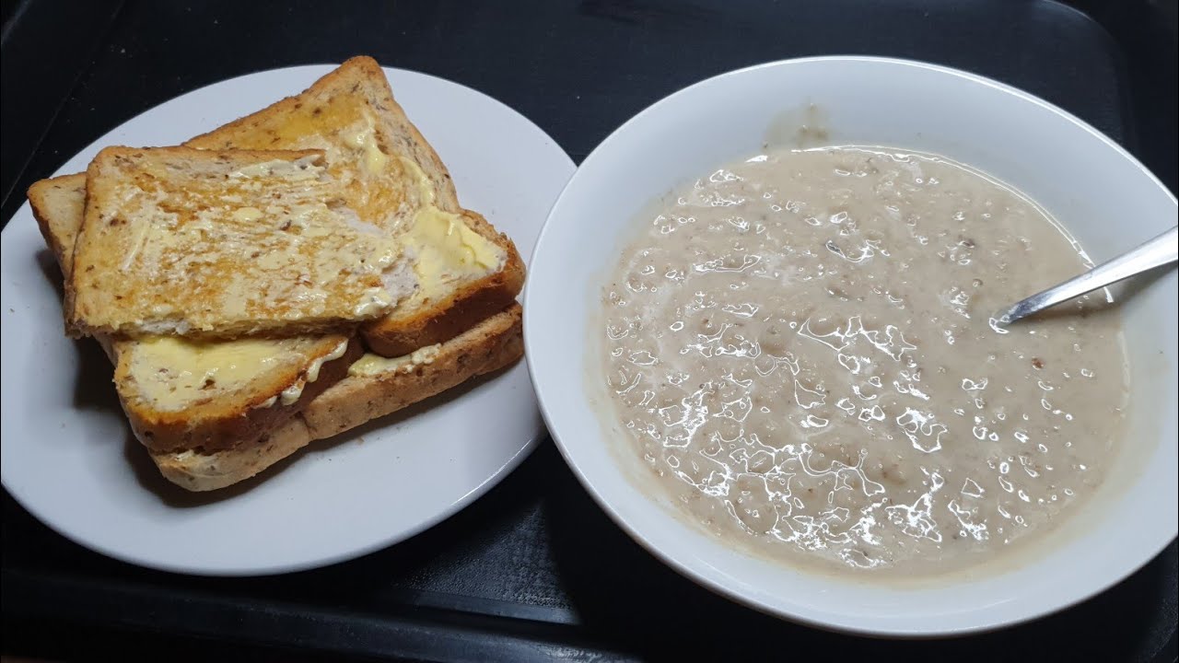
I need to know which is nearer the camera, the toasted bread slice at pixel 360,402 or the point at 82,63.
The toasted bread slice at pixel 360,402.
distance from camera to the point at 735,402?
28.1 centimetres.
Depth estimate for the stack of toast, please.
32.1 centimetres.
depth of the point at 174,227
32.8 centimetres.
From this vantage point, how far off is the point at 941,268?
29.5 centimetres.
